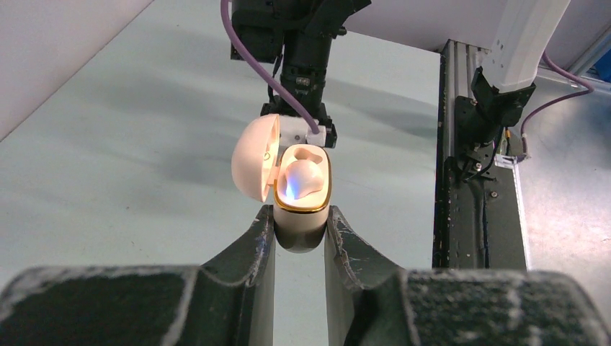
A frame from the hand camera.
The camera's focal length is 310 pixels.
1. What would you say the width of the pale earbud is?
1.5 cm
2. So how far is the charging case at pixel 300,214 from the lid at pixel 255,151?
2.9 cm
